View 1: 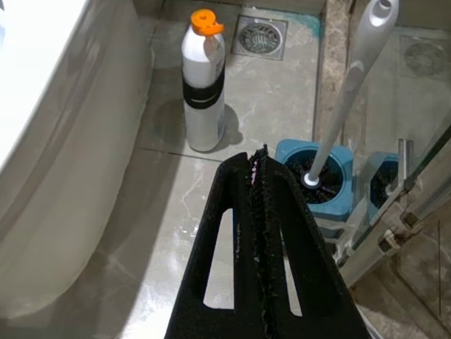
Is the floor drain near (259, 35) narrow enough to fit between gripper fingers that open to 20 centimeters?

yep

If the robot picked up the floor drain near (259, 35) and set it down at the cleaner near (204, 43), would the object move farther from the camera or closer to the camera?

closer

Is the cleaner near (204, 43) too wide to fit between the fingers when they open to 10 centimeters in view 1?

nope

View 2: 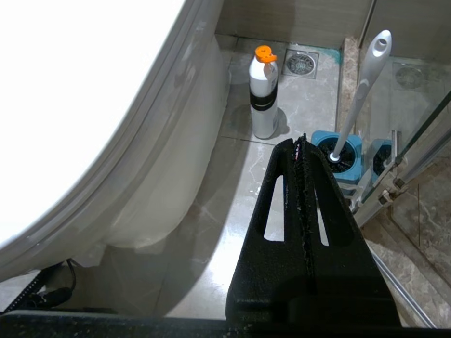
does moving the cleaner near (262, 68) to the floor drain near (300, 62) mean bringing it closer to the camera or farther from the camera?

farther

